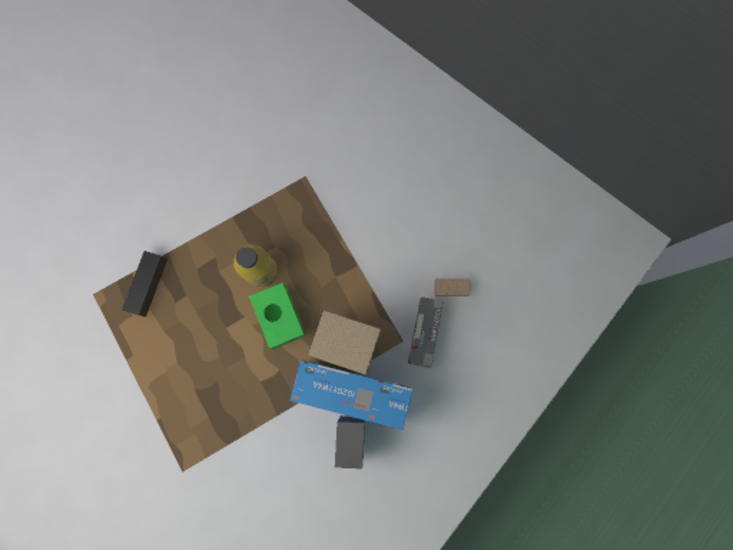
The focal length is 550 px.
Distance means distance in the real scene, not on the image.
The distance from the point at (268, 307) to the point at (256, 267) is 9cm.
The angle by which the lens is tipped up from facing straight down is 10°.
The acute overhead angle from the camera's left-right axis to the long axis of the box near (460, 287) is 0°.
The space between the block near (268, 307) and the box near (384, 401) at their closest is 4cm.
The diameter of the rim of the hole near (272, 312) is 3cm.
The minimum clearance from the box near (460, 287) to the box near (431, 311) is 1cm.
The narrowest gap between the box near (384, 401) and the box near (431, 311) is 3cm.
